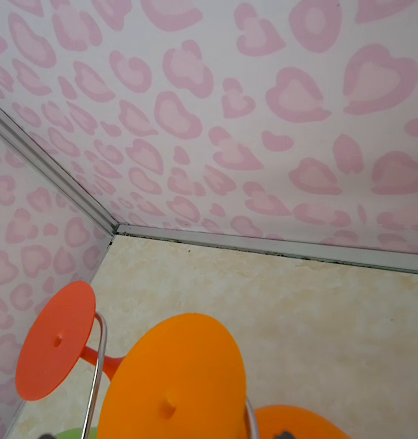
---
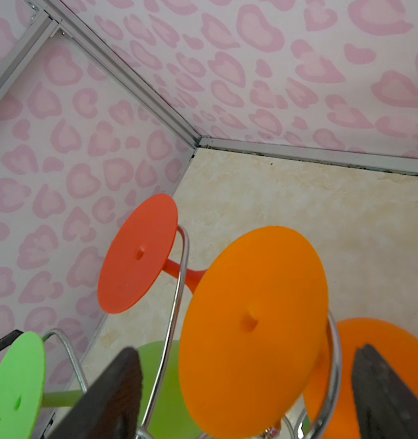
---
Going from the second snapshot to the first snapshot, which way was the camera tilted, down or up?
up

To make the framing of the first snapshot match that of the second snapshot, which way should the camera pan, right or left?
left

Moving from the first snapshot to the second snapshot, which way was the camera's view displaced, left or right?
left

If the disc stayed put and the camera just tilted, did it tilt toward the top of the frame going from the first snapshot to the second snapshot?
no

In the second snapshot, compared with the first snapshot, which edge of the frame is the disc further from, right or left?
left

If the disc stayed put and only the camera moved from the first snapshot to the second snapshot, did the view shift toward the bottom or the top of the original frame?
the bottom

